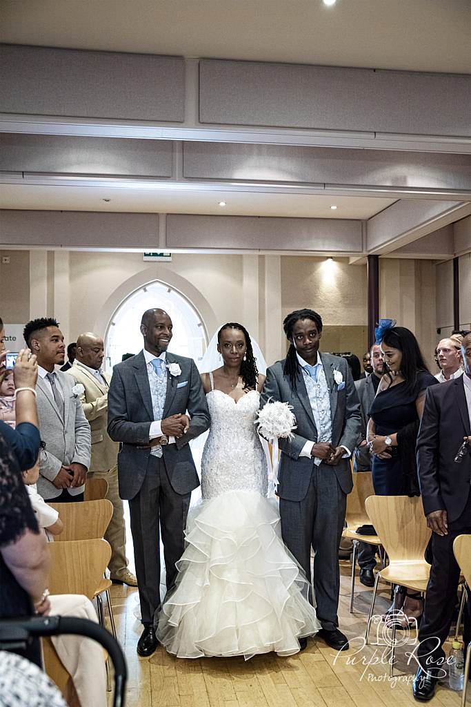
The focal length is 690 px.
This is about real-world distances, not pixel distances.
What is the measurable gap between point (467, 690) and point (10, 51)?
469 cm

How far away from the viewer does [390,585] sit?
16.4 feet

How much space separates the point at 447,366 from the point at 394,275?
18.6ft

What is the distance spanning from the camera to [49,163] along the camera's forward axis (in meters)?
5.80

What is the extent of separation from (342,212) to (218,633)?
22.7 ft

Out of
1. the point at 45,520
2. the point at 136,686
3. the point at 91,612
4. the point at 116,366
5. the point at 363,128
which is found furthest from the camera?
the point at 363,128

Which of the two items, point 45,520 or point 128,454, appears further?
point 128,454

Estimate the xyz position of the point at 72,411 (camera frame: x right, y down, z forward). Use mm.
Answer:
(-1005, 355, 4273)

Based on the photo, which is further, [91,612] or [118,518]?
[118,518]

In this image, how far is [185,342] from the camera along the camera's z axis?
42.3ft

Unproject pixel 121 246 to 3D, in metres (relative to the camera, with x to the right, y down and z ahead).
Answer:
(-1.50, -1.41, 9.09)

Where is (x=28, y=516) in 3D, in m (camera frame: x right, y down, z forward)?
(-0.53, 0.41, 1.76)

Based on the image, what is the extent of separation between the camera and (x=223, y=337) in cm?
424

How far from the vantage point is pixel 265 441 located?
15.1ft

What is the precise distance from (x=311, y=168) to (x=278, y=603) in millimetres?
3921

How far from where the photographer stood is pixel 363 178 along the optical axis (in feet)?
20.6

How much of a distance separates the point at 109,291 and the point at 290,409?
795 centimetres

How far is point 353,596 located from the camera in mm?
4617

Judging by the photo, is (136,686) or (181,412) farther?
(181,412)

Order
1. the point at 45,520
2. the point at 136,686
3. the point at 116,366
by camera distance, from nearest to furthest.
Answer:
1. the point at 45,520
2. the point at 136,686
3. the point at 116,366

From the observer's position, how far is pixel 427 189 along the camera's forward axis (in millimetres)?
6344

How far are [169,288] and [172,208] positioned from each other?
304 cm

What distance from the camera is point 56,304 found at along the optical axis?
11.2 meters
